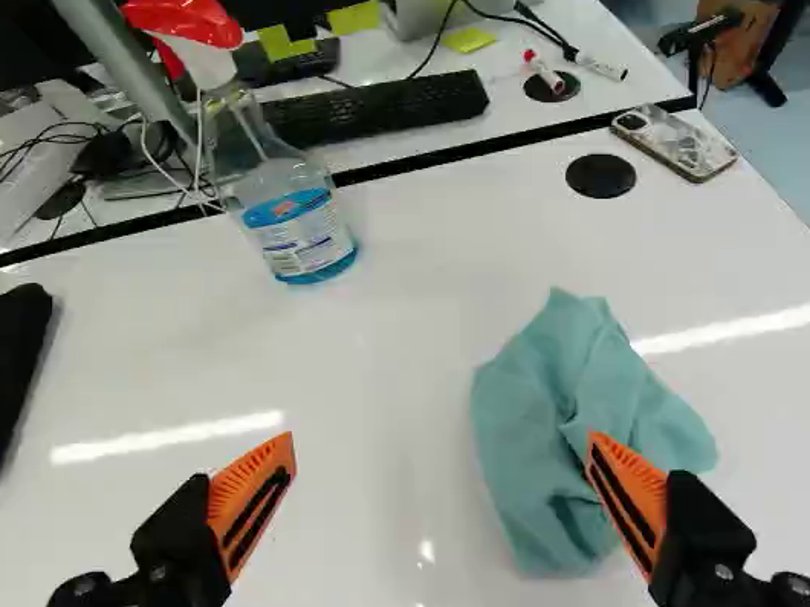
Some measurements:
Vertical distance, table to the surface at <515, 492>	1.9cm
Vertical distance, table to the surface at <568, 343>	3.9cm
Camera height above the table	32.9cm
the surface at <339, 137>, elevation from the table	2.0cm
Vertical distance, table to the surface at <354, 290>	0.0cm
